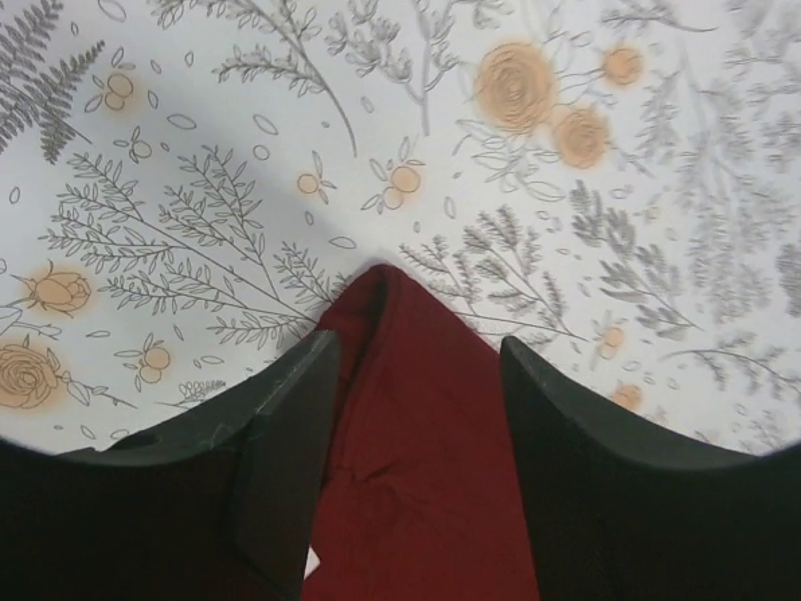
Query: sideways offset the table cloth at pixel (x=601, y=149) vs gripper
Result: right 88 mm
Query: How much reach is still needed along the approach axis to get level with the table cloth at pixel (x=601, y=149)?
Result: 130 mm
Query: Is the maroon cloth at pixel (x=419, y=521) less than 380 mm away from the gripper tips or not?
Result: yes
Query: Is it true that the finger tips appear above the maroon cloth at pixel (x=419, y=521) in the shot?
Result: yes
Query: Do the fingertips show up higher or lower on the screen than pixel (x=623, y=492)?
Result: higher
